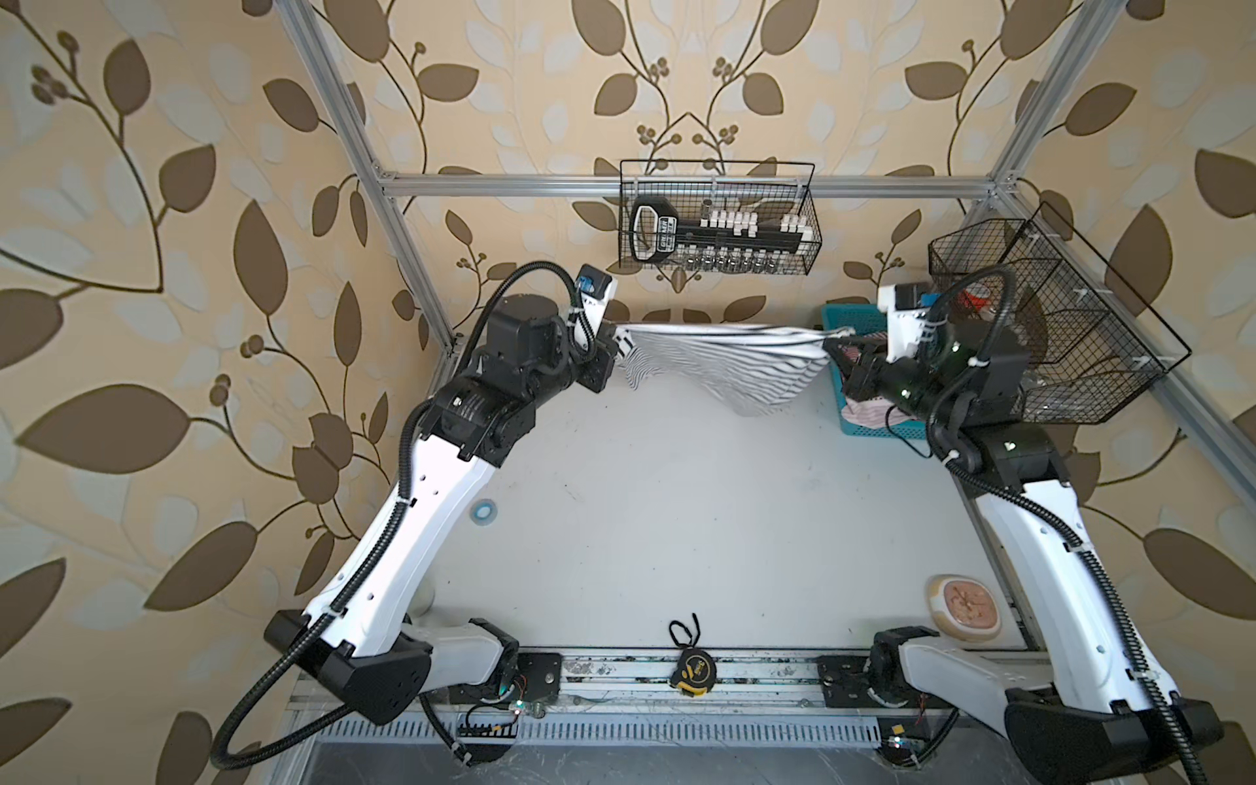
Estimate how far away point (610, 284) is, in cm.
55.2
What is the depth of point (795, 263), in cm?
88.7
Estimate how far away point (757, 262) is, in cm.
89.3
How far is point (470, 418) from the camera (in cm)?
43.9
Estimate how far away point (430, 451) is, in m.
0.437
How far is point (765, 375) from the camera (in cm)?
74.6
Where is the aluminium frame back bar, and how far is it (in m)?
(379, 186), 0.928 m
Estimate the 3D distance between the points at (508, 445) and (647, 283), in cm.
76.2
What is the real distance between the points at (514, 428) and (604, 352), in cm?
16.4
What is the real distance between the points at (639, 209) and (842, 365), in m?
0.423
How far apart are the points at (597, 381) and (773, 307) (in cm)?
72.7
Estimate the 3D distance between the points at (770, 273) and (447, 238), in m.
0.685
